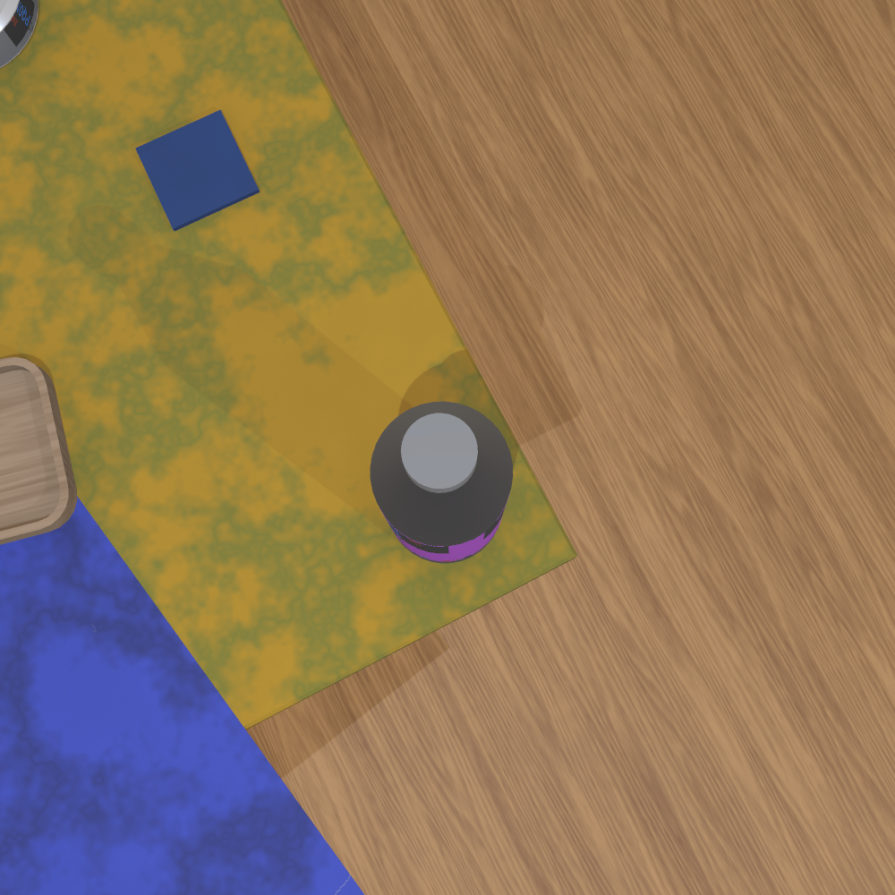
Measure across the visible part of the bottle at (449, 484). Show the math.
True span ≈ 6.1 cm
Endpoints: (372, 458), (506, 503)
Span in pixels = √((506 − 372)² + (503 − 458)²) = 141 px
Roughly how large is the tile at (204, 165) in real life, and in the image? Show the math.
True span ≈ 5.3 cm
Endpoints: (155, 189), (239, 150)
Span in pixels = √((239 − 155)² + (189 − 150)²) = 93 px
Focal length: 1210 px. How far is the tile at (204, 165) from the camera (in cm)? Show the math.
Distance = focal length × true span / span in pixels = 1210 × 5.3 / 93 = 69.0 cm
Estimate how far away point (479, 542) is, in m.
0.58
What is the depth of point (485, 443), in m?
0.51
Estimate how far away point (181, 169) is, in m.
0.68
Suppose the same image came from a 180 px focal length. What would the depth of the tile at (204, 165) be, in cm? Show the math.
Distance = focal length × true span / span in pixels = 180 × 5.3 / 93 = 10.3 cm
